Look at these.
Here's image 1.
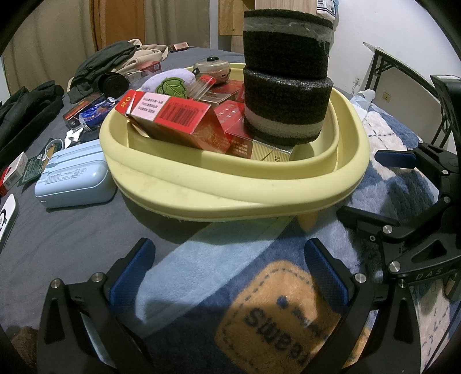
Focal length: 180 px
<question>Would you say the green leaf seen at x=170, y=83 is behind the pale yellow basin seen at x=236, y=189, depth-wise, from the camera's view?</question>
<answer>yes</answer>
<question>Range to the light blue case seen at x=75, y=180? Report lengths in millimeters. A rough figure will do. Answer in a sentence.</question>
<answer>Looking through the camera, the light blue case seen at x=75, y=180 is about 107 millimeters away.</answer>
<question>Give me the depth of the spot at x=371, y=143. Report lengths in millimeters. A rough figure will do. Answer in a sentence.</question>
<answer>The camera is separated from the spot at x=371, y=143 by 160 millimeters.</answer>
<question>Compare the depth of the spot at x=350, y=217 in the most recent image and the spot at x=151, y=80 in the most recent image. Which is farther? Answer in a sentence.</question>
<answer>Between the spot at x=350, y=217 in the most recent image and the spot at x=151, y=80 in the most recent image, the one lying at greater depth is the spot at x=151, y=80 in the most recent image.</answer>
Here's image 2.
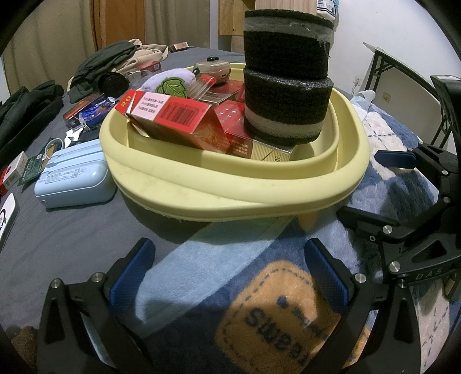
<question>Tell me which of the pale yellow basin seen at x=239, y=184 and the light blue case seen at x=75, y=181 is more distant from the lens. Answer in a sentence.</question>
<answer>Measured from the camera, the farther of the pale yellow basin seen at x=239, y=184 and the light blue case seen at x=75, y=181 is the light blue case.</answer>
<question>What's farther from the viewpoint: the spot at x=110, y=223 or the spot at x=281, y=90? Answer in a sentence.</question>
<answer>Seen from the camera, of the spot at x=110, y=223 and the spot at x=281, y=90 the further one is the spot at x=110, y=223.</answer>
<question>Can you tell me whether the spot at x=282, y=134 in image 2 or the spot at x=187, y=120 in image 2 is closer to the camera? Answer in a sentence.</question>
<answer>Between the spot at x=282, y=134 in image 2 and the spot at x=187, y=120 in image 2, the lens is nearest to the spot at x=187, y=120 in image 2.</answer>
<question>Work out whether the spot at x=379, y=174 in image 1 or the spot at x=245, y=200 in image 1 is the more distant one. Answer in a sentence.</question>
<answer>Given the spot at x=379, y=174 in image 1 and the spot at x=245, y=200 in image 1, the farther one from the lens is the spot at x=379, y=174 in image 1.</answer>
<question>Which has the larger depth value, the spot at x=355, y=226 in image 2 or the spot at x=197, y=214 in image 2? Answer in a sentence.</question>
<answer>Of the spot at x=355, y=226 in image 2 and the spot at x=197, y=214 in image 2, the more remote from the camera is the spot at x=355, y=226 in image 2.</answer>
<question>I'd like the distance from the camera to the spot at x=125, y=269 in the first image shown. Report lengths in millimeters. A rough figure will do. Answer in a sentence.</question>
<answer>In camera coordinates, the spot at x=125, y=269 in the first image shown has a depth of 72 millimeters.</answer>
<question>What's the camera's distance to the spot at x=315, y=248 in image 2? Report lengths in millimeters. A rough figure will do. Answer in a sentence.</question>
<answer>The distance between the lens and the spot at x=315, y=248 in image 2 is 93 millimeters.</answer>
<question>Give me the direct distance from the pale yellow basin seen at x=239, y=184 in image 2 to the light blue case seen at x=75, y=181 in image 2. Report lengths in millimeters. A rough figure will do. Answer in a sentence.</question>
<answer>Taking depth into account, the pale yellow basin seen at x=239, y=184 in image 2 and the light blue case seen at x=75, y=181 in image 2 are 134 millimeters apart.</answer>
